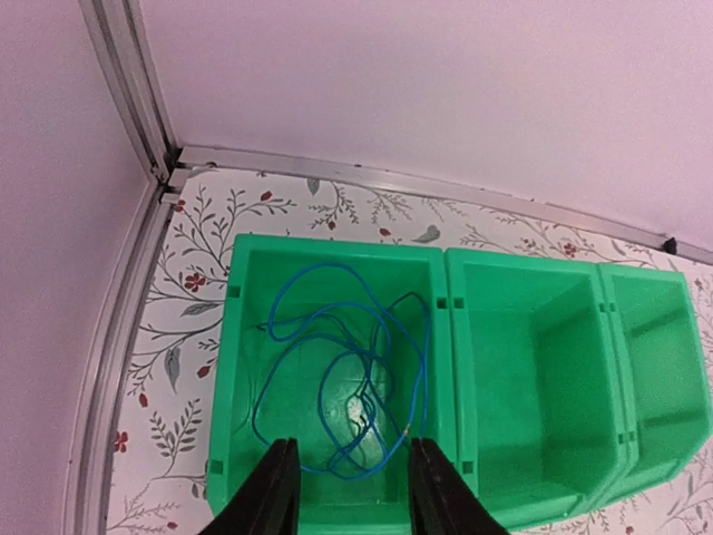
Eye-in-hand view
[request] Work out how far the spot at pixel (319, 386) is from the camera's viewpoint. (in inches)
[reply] Approximately 9.8 inches
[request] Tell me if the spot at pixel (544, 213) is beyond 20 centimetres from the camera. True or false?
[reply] True
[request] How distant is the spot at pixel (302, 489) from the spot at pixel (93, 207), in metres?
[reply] Approximately 0.266 metres
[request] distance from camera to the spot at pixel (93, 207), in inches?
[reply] Approximately 10.2 inches
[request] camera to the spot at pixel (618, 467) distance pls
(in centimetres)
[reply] Approximately 17.3 centimetres
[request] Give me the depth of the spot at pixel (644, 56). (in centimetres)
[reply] Approximately 19.9 centimetres
